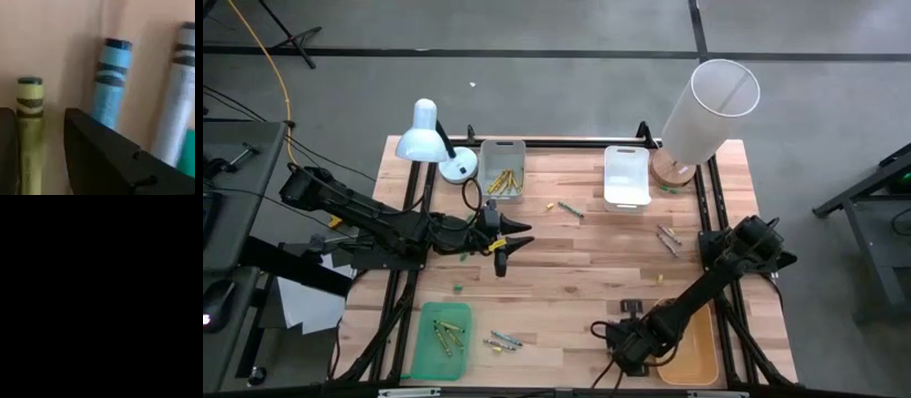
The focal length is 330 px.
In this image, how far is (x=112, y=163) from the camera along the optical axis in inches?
2.84

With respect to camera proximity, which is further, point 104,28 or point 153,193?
point 104,28

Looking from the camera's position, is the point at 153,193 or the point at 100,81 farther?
the point at 100,81

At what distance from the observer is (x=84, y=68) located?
4.31 inches

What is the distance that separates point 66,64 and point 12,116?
2.6cm

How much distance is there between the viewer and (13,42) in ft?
0.34

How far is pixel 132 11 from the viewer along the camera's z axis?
0.11 meters

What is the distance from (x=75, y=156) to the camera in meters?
0.09

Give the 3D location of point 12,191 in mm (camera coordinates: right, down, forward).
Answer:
(-21, 24, 82)

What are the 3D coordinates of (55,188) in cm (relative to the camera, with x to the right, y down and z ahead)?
(-1.5, 3.1, 11.4)

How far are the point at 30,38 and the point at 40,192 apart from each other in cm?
5.1

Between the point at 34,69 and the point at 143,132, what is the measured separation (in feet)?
0.14

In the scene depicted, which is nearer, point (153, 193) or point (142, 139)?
point (153, 193)

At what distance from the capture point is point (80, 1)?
0.344ft

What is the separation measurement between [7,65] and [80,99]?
0.087ft

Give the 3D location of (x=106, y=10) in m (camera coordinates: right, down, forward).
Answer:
(0.003, -0.028, 0.107)

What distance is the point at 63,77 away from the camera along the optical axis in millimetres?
108

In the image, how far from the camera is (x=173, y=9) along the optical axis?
11.2 cm

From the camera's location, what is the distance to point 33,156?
0.10 m

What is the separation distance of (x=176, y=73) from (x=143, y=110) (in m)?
0.02

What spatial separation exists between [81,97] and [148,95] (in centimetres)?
2.2
